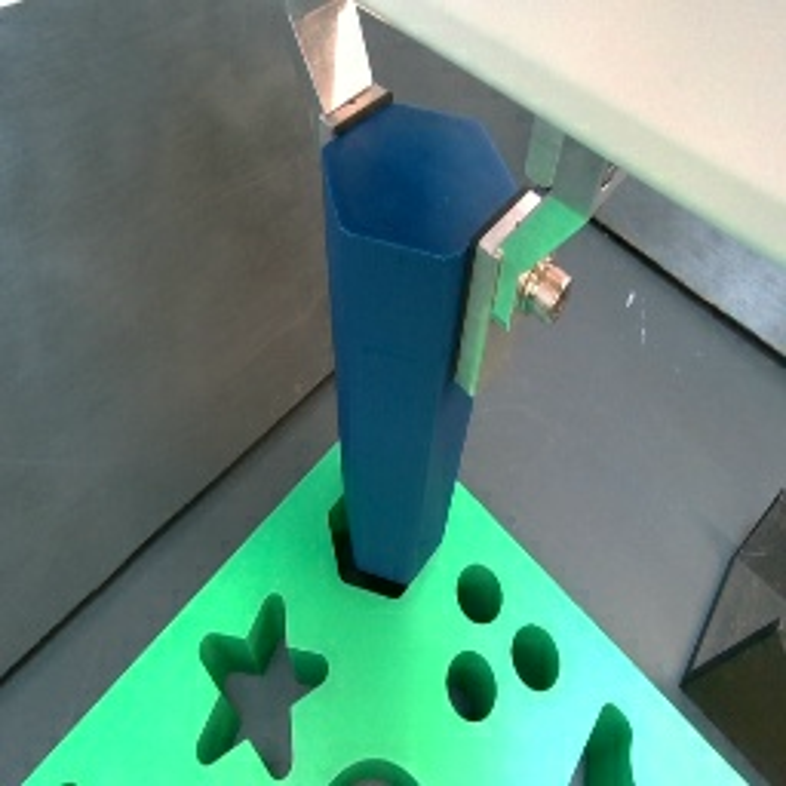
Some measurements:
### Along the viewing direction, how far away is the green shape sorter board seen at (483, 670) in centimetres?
21.7 cm

